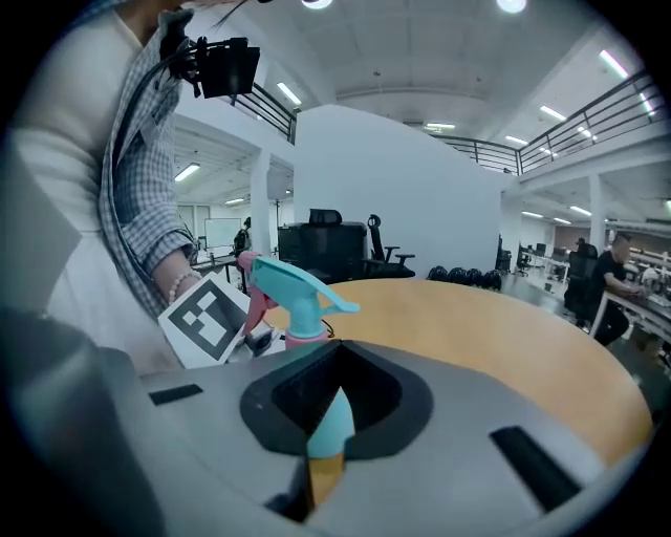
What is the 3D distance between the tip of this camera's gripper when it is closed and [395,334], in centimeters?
21.9

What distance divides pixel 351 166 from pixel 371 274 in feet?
5.427

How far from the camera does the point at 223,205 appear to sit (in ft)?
9.776

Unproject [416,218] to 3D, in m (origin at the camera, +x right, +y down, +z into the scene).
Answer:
(1.150, -0.683, 2.145)

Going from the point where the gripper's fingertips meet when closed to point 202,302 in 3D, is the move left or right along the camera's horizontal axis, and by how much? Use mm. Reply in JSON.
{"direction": "left", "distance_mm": 95}

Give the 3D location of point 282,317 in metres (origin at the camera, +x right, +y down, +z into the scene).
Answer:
(-0.127, 0.118, 0.337)

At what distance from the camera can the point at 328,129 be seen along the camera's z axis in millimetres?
2081

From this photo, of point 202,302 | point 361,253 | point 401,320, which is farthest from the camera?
point 361,253

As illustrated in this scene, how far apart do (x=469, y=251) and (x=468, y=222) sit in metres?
0.452

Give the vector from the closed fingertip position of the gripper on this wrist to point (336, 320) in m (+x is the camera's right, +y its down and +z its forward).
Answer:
(0.002, 0.062, 0.211)

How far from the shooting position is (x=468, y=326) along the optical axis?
0.285 m

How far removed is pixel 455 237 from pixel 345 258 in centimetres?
182.3

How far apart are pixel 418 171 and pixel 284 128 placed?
93.49 inches

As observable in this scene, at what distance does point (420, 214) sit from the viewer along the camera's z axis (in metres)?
2.126

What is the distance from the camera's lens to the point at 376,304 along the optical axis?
0.389m

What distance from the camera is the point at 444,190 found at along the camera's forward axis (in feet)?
6.630

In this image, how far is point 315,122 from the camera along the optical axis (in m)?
2.087

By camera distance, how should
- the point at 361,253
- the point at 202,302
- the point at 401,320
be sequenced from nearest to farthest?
the point at 202,302, the point at 401,320, the point at 361,253

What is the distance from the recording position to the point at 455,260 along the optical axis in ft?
7.130

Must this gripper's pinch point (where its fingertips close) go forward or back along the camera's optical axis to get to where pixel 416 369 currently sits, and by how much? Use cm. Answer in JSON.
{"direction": "back", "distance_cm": 4.3}

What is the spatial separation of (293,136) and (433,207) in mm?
2683

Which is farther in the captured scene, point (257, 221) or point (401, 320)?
point (257, 221)

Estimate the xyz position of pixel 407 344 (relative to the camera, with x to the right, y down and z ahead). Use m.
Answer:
(0.120, 0.139, 0.247)

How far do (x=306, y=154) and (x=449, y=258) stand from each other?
2.793 m

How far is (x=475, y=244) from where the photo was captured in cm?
208.3

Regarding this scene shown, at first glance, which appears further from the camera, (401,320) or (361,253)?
(361,253)

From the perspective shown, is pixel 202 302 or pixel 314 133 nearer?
pixel 202 302
